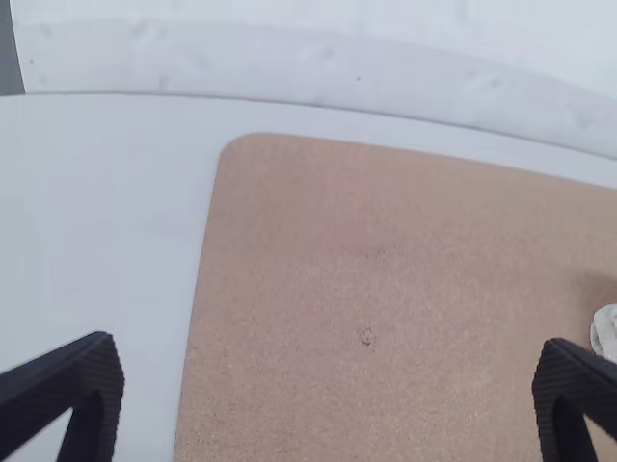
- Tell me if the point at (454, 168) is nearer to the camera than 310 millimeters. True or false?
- false
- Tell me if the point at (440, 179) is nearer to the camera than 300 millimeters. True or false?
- false
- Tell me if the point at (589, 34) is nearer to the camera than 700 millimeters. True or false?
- true
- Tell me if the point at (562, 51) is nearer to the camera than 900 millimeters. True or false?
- true
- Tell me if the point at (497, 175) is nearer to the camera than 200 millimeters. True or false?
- false
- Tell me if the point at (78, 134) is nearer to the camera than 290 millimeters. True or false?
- false
